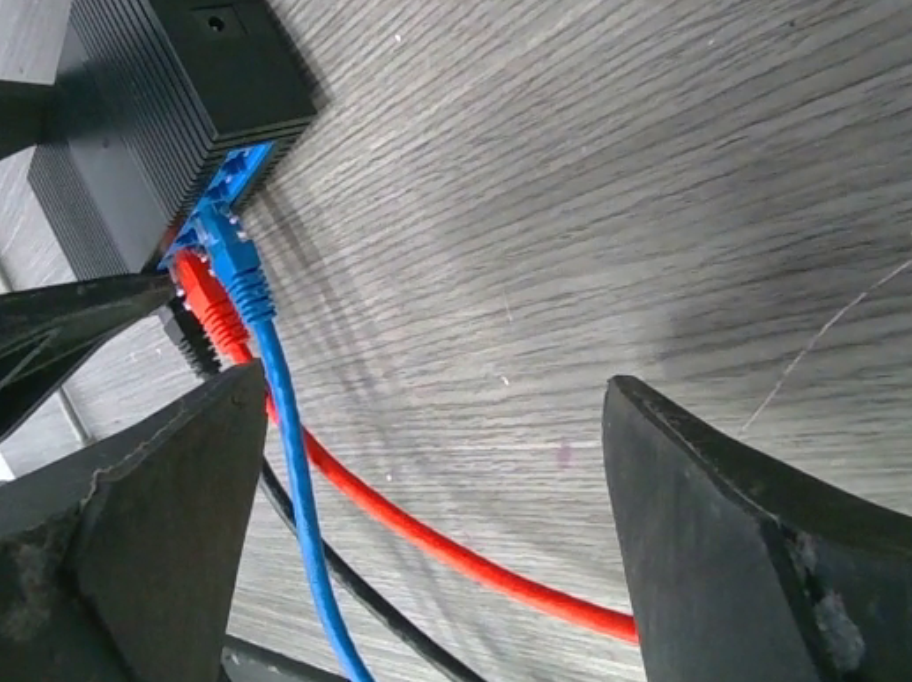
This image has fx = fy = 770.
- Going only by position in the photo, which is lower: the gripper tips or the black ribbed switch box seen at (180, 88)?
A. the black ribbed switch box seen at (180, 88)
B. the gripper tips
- B.
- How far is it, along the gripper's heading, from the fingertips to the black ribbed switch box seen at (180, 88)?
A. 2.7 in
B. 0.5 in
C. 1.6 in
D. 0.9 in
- A.
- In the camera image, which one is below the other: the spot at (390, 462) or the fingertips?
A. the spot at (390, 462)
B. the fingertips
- A.
